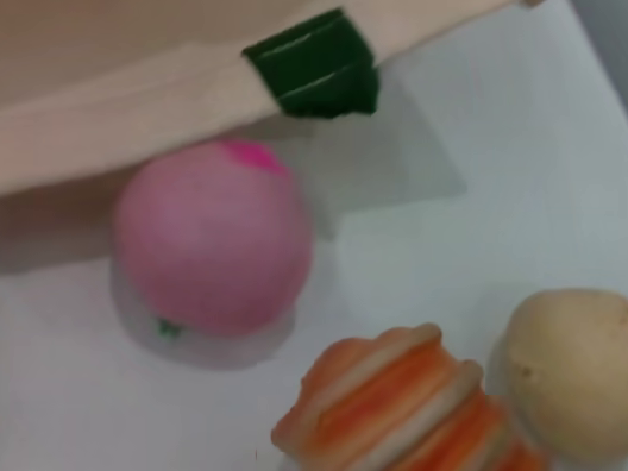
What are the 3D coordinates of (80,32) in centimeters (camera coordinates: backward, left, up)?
(-27.3, 8.7, 7.6)

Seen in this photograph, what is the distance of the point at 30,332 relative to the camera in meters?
0.23

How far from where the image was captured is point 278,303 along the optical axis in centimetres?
21.8

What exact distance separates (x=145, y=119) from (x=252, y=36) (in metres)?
0.07

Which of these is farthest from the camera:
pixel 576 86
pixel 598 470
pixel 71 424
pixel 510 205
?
pixel 576 86

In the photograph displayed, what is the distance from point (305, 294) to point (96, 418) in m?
0.08

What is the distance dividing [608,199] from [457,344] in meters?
0.12

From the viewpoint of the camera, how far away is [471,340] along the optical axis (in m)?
0.27

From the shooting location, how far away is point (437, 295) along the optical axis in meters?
0.28

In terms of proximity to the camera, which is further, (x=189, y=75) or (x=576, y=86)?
(x=576, y=86)

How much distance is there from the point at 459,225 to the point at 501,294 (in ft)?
0.11

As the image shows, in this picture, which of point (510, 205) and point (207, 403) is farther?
point (510, 205)

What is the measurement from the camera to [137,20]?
28.0cm

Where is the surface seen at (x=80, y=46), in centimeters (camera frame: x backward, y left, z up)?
(-27.0, 8.6, 7.0)

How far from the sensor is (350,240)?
28.0 centimetres

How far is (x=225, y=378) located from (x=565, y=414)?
0.11 metres

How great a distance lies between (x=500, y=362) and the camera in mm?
270

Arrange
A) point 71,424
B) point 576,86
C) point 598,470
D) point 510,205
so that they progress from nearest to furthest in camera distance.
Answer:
point 71,424, point 598,470, point 510,205, point 576,86

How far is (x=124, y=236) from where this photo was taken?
0.695 feet

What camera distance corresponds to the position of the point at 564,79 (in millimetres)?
372

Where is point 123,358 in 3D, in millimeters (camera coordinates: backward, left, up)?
(-232, 60, -39)

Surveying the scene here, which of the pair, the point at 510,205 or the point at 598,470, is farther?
the point at 510,205

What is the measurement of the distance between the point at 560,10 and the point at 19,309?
32.6cm
